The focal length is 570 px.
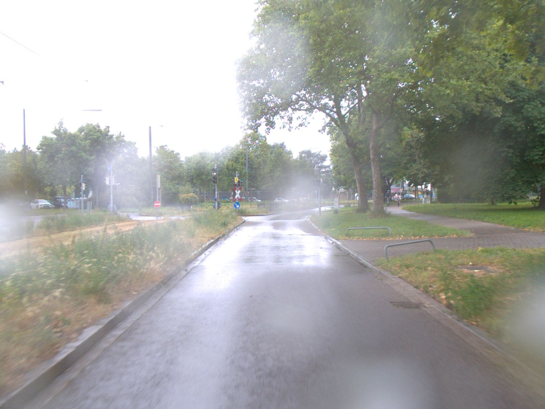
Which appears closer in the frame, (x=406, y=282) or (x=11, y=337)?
(x=11, y=337)

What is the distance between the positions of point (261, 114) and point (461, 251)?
27348mm

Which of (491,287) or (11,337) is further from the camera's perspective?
(491,287)

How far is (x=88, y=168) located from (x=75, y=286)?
194 ft

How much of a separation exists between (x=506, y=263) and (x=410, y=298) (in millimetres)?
3820

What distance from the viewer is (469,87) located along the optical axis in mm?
24892

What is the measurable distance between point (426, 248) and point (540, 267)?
6054 millimetres

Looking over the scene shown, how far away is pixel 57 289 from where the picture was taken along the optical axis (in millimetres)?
7200

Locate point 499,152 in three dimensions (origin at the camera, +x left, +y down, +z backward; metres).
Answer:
(-13.29, -2.92, -33.25)

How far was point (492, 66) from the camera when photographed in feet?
79.0

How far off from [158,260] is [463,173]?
116ft

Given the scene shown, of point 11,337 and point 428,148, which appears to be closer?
point 11,337

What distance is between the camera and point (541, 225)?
70.4ft

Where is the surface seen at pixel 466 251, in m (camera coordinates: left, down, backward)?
(-4.91, 1.15, -14.44)

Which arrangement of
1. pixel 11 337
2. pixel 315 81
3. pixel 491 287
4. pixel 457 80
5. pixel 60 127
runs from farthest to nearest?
1. pixel 60 127
2. pixel 315 81
3. pixel 457 80
4. pixel 491 287
5. pixel 11 337

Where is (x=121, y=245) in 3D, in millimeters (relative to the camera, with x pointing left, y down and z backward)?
(2791, 717, -10656)

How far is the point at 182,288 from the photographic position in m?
9.78

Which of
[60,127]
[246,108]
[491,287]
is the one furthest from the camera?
[60,127]

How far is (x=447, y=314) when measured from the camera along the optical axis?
7756mm

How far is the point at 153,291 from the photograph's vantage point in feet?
29.2

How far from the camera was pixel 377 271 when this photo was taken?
12.5 m

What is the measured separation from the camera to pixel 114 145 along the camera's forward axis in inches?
2818

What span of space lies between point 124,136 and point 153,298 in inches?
2784
